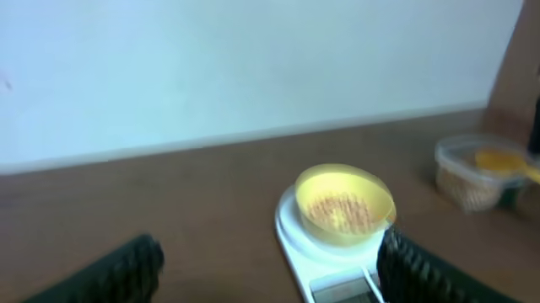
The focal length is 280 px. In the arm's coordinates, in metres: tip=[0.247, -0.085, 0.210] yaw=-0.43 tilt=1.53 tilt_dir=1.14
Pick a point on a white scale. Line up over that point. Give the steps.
White scale: at (331, 268)
Going straight down, the gripper lands: below the image
Error right in the image ≈ 0.075 m
Error up in the image ≈ 0.148 m
Image right, in the arm's axes = (cos(yaw), sin(yaw)) = (cos(-0.43), sin(-0.43)) = (0.909, -0.417)
Image up, in the arm's axes = (-sin(yaw), cos(yaw)) = (0.417, 0.909)
Move = error right × image right + error up × image up = 0.075 × (0.909, -0.417) + 0.148 × (0.417, 0.909) = (0.130, 0.103) m
New position = tip + move = (0.247, -0.085) + (0.130, 0.103) = (0.377, 0.018) m
Length of the move = √(0.130² + 0.103²) = 0.166 m
Lined up before the move (within 0.02 m)? 0.166 ≥ 0.02, so no
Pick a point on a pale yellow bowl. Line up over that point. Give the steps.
Pale yellow bowl: at (329, 180)
Going straight down, the gripper lands: below the image
Error right in the image ≈ 0.086 m
Error up in the image ≈ 0.255 m
Image right, in the arm's axes = (cos(yaw), sin(yaw)) = (cos(-0.43), sin(-0.43)) = (0.909, -0.417)
Image up, in the arm's axes = (-sin(yaw), cos(yaw)) = (0.417, 0.909)
Move = error right × image right + error up × image up = 0.086 × (0.909, -0.417) + 0.255 × (0.417, 0.909) = (0.185, 0.196) m
New position = tip + move = (0.247, -0.085) + (0.185, 0.196) = (0.432, 0.111) m
Length of the move = √(0.185² + 0.196²) = 0.270 m
Lined up before the move (within 0.02 m)? 0.270 ≥ 0.02, so no
